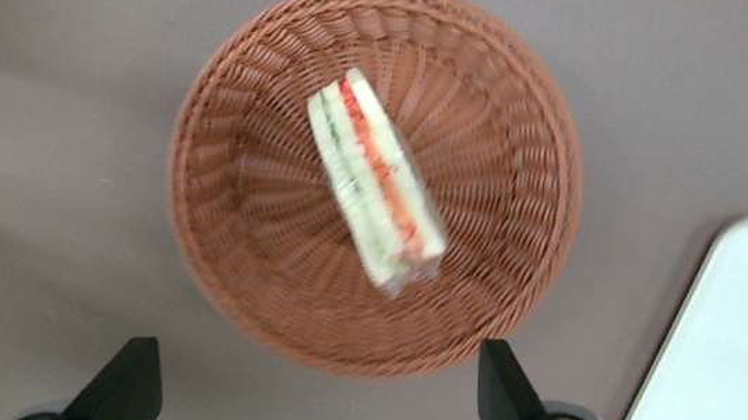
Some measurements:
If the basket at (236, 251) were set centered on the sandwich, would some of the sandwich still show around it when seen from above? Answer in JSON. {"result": "no"}
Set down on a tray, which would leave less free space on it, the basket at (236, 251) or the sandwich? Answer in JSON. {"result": "the basket"}
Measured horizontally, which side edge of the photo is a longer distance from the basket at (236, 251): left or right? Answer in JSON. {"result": "right"}
